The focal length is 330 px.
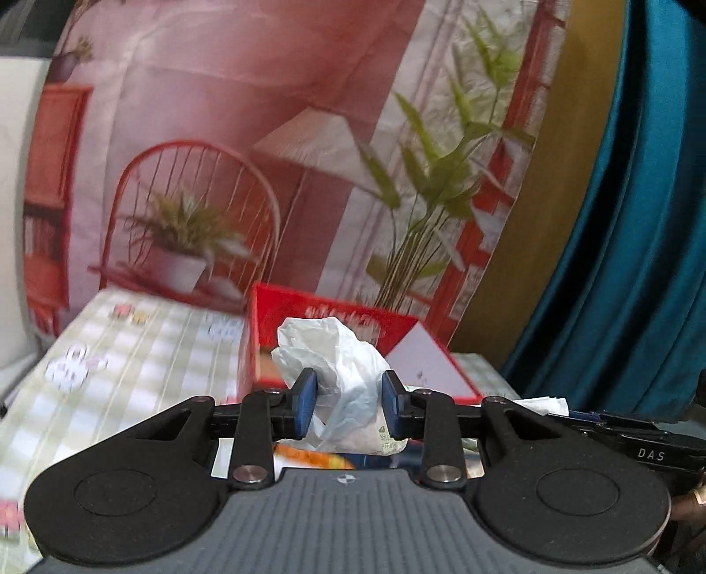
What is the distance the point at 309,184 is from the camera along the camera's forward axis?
636mm

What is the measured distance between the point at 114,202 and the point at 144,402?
1.583ft

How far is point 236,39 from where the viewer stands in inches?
18.88

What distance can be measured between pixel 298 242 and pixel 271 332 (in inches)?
9.28

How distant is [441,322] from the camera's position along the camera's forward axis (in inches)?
31.85

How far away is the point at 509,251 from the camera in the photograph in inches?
30.08

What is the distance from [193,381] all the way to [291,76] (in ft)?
1.876

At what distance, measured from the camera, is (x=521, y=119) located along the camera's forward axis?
61.3 cm

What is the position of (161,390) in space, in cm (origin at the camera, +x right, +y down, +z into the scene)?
(-24.6, 13.0, 37.7)

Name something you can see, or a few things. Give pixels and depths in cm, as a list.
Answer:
- bag (340,375): 13.6 cm
- teal curtain (627,265): 57.3 cm

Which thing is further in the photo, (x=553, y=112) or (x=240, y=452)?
(x=553, y=112)

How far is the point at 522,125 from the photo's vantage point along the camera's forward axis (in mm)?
620

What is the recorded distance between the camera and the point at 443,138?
62.4 cm

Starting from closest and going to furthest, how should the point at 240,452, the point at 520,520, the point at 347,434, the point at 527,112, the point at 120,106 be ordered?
the point at 520,520 < the point at 240,452 < the point at 347,434 < the point at 120,106 < the point at 527,112

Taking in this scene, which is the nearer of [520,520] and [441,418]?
[520,520]

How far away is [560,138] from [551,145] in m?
0.040

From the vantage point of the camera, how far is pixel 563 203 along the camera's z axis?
72.1 cm

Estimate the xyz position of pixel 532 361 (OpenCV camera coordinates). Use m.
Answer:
(0.553, 0.201, 0.849)
